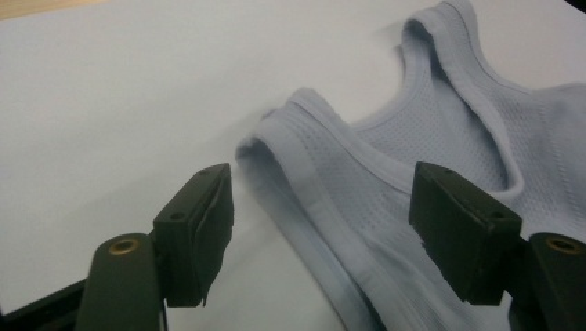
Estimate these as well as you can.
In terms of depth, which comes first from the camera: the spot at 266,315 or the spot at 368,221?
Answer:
spot at 266,315
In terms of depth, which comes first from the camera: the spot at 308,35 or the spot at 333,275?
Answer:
spot at 333,275
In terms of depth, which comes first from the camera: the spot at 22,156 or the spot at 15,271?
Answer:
spot at 15,271
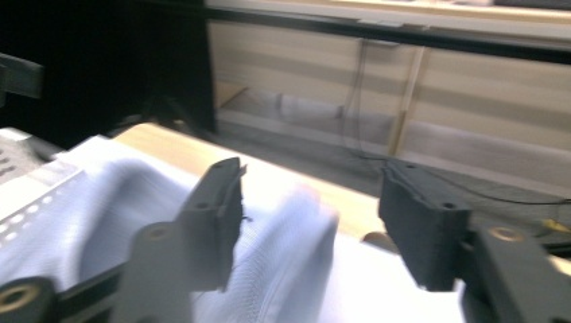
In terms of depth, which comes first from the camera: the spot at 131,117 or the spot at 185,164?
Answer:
spot at 185,164
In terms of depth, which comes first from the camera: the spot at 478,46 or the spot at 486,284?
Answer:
spot at 486,284
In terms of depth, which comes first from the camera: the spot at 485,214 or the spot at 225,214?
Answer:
spot at 225,214
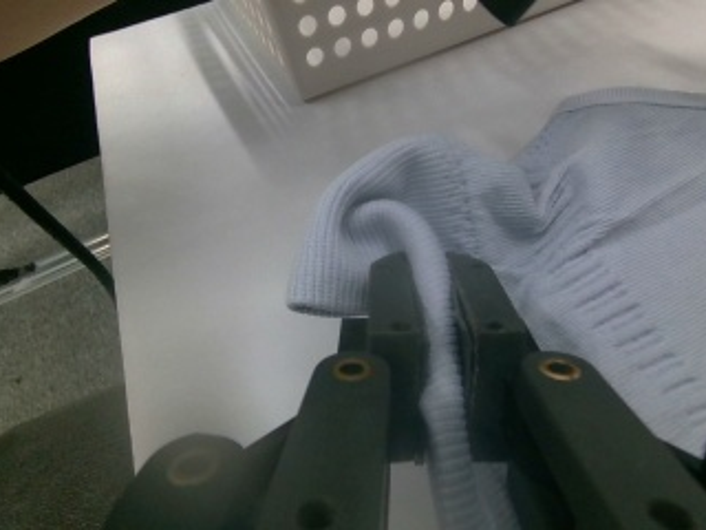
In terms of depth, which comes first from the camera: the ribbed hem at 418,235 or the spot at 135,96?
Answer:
ribbed hem at 418,235
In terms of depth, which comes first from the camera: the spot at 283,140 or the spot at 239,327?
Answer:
spot at 239,327
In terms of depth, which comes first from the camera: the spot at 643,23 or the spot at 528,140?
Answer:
spot at 528,140
